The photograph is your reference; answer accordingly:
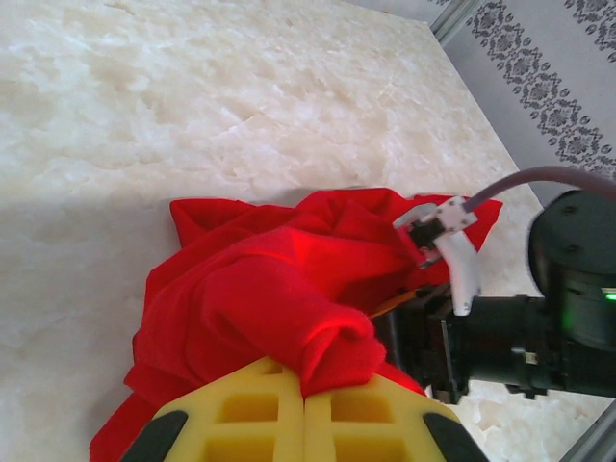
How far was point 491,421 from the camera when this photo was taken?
0.37m

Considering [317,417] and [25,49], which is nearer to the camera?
[317,417]

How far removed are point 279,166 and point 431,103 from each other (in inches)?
13.77

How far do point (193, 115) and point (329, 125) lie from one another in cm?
16.8

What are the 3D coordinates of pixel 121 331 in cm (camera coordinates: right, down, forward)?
(-12.4, 6.7, 25.9)

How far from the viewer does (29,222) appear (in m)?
0.26

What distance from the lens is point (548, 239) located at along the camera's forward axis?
18.0 centimetres

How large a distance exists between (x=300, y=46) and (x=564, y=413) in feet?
1.82

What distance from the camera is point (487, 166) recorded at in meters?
0.60

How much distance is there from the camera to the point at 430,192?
0.50 meters

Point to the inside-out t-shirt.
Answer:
(279,280)

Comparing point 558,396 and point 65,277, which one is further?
point 558,396

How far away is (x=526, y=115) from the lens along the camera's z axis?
0.69 meters

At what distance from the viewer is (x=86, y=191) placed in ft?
0.96

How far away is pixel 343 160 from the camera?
1.469ft

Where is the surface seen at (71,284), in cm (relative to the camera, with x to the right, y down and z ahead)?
(-15.8, 3.4, 25.8)

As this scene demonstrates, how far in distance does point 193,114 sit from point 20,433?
288 millimetres
